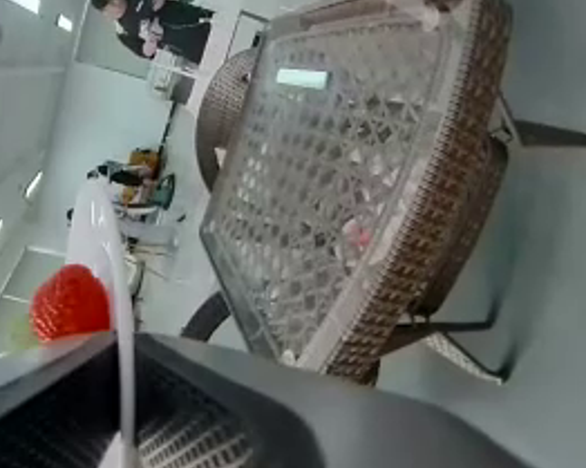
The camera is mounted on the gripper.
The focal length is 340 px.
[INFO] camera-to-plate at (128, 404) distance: 97 mm
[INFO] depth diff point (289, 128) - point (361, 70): 153 mm
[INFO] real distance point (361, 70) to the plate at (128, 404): 517 mm
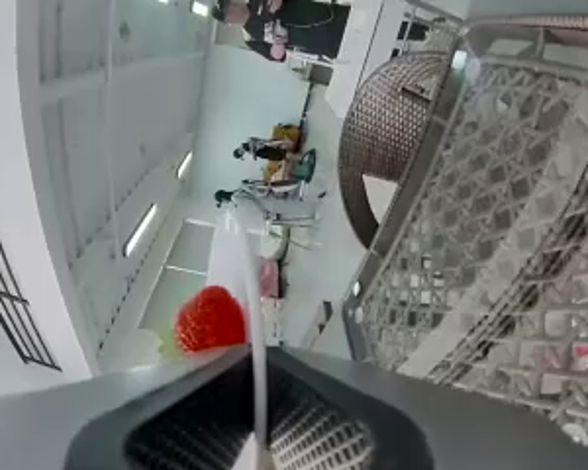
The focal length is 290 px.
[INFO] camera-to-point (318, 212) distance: 4291 mm
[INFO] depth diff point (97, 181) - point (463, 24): 2281 mm
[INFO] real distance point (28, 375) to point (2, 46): 3950 mm
